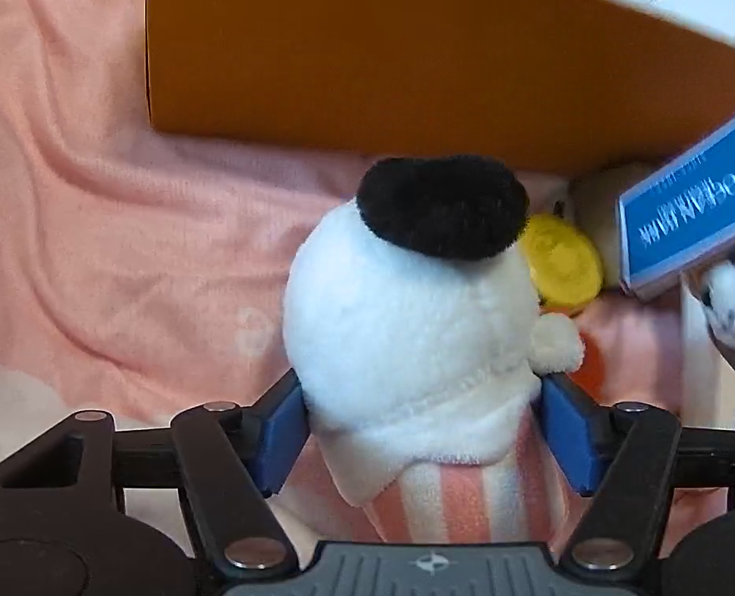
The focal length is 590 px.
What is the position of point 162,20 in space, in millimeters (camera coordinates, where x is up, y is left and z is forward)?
(90, 71, 173)

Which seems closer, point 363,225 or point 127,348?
point 363,225

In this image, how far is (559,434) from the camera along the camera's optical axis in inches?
4.63

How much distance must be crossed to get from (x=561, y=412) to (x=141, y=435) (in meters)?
0.084

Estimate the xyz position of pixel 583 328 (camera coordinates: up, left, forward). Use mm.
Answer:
(-15, -100, 262)

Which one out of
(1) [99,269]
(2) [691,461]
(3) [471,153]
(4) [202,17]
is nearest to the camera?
(2) [691,461]

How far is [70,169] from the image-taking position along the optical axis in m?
0.205

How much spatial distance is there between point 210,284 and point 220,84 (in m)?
0.075

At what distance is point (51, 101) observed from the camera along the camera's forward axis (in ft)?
0.673

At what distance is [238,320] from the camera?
201 mm

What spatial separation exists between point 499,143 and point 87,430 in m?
0.215

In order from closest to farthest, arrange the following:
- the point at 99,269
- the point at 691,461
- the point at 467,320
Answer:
1. the point at 691,461
2. the point at 467,320
3. the point at 99,269

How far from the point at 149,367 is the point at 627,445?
0.159 m

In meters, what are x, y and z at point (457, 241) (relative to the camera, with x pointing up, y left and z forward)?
(0.012, -0.018, 0.120)

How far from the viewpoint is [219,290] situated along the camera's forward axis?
0.203 metres

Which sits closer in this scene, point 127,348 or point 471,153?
point 127,348

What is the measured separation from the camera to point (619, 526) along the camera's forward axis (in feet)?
0.217

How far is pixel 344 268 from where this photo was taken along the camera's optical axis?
5.08 inches

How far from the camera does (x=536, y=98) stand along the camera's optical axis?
22.3 centimetres

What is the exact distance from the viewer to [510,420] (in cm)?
12.5

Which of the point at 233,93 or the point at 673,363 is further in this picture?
the point at 673,363

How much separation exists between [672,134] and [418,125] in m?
0.126

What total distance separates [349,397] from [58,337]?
0.115m
